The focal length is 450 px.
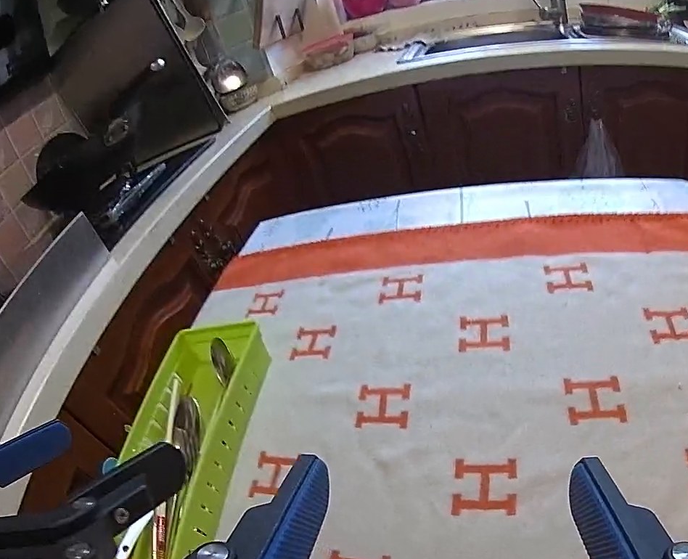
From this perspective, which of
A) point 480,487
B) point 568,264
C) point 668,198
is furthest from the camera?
point 668,198

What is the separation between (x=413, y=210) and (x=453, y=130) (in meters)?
0.485

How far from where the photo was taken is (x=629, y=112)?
822mm

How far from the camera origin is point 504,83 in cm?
88.7

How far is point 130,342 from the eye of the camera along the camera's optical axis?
62.3 cm

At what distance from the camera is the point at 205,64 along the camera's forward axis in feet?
3.772

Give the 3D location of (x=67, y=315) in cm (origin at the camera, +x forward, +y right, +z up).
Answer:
(55.6, -40.5, -3.0)

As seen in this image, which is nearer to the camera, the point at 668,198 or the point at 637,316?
the point at 637,316

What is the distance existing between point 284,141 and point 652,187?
0.866 metres

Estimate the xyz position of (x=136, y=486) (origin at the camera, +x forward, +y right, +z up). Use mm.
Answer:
(122, -71, -61)

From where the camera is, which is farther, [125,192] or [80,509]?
[125,192]

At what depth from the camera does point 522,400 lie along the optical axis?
32.3 centimetres

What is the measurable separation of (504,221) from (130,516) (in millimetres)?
496

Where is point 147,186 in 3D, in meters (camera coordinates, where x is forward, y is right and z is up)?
(0.888, -0.430, 0.211)

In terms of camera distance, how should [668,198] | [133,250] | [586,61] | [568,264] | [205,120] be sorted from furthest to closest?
1. [205,120]
2. [586,61]
3. [133,250]
4. [668,198]
5. [568,264]

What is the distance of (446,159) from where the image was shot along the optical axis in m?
1.036

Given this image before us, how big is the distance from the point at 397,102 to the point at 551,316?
75.0 cm

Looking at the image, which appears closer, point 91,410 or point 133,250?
point 91,410

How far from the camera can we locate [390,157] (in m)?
1.069

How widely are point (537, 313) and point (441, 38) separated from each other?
3.789ft

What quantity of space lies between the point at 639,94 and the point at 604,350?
2.621 ft

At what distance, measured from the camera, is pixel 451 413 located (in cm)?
33.9

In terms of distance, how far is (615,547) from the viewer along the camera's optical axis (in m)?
0.067
